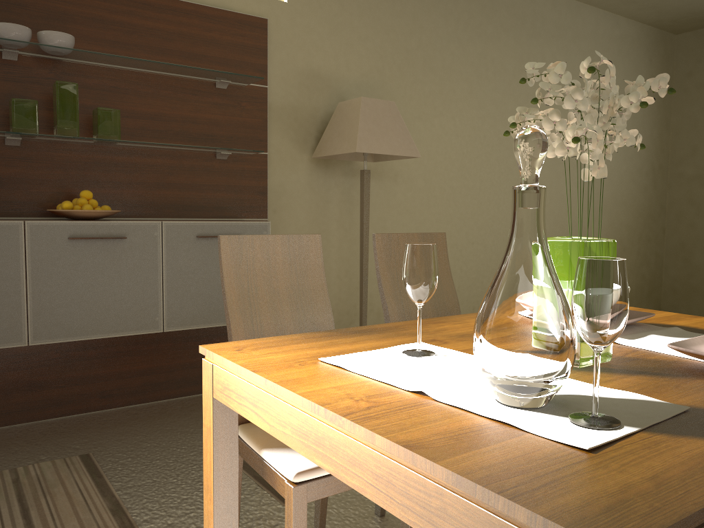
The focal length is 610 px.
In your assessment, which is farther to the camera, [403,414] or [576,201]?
[576,201]

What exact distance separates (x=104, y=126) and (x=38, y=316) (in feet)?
3.19

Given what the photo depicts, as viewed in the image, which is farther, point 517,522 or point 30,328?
point 30,328

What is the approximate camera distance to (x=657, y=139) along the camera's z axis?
635cm

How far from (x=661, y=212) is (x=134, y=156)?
5501 mm

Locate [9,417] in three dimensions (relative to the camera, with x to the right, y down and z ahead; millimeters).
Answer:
(-1715, 770, 3056)

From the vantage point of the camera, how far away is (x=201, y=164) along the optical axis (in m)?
3.53

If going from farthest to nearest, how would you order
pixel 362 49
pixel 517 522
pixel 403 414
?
pixel 362 49
pixel 403 414
pixel 517 522

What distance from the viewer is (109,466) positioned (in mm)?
2596

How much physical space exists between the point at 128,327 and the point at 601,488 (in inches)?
107

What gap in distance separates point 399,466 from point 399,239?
146cm

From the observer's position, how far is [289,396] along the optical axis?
102 cm

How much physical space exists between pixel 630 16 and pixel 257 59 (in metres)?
4.04

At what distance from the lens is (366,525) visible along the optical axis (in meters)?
2.13

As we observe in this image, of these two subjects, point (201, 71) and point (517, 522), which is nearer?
point (517, 522)

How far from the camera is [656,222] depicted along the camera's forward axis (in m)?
6.46

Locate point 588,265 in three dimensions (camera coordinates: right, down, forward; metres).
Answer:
(0.32, 0.00, 0.83)

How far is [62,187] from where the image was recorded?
3.12 metres

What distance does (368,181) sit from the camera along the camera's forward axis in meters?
3.85

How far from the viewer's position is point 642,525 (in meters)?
0.59

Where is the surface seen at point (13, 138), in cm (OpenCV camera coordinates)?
(-162, -60, 291)

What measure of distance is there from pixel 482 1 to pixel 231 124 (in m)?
2.42

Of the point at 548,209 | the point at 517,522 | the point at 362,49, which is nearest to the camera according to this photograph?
the point at 517,522
